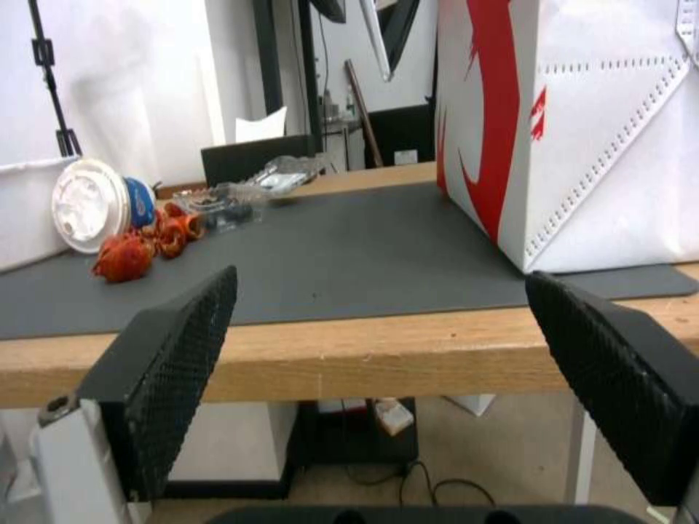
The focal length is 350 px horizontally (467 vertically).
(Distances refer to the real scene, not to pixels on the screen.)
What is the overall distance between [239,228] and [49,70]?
0.624 m

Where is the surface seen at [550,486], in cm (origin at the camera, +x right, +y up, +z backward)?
(61.6, -51.9, -107.9)

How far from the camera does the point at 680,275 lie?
216mm

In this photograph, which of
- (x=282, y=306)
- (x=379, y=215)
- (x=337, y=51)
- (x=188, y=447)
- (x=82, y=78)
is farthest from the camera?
(x=337, y=51)

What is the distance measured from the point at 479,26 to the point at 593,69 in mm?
104

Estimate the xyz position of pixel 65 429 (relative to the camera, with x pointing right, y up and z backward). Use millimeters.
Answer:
(-52, -23, -63)

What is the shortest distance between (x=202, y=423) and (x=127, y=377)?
128.7cm

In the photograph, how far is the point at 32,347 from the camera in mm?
262

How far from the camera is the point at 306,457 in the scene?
1.258 meters

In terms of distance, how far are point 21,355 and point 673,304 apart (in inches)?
16.72

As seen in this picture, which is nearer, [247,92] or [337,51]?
[247,92]

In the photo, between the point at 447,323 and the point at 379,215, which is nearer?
the point at 447,323

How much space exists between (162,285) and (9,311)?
0.135m

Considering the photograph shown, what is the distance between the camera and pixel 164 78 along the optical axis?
32.69 inches

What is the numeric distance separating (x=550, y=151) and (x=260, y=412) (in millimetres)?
1109

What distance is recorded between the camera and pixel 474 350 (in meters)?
0.187

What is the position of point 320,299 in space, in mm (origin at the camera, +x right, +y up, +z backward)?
(-23, -20, -261)

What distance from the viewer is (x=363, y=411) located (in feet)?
4.578

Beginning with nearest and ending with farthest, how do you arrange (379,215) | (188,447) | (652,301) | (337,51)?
(652,301) → (379,215) → (188,447) → (337,51)

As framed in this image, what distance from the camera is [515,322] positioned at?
20.0 cm

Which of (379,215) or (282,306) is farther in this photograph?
(379,215)

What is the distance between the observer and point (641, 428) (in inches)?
3.12

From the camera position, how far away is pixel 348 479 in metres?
1.194
